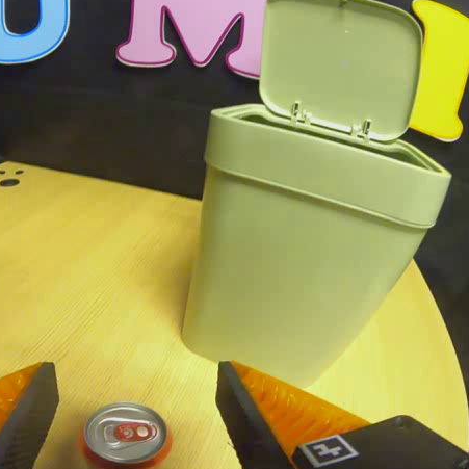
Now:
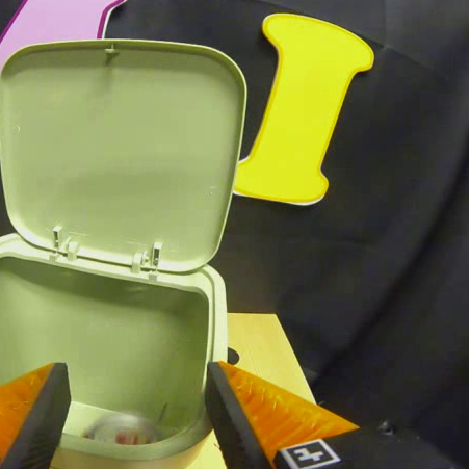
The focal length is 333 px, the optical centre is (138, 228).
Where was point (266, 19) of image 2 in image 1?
[414, 1]
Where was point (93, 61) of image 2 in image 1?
[331, 4]
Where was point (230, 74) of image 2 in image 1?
[414, 29]
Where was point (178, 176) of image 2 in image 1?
[383, 80]
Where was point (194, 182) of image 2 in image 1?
[393, 85]
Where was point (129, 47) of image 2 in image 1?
[352, 0]
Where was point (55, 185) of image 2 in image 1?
[301, 77]
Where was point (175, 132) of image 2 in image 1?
[381, 53]
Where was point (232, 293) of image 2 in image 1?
hidden
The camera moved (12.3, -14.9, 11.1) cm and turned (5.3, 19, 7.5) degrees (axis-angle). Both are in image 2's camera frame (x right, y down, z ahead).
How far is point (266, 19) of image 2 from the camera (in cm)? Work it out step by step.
Match in image 1: (414, 1)
Lens distortion: too large to triangulate
Depth ≈ 30.7 cm
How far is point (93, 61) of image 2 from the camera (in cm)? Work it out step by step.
Match in image 1: (331, 4)
Lens distortion: too large to triangulate
Depth ≈ 22.1 cm
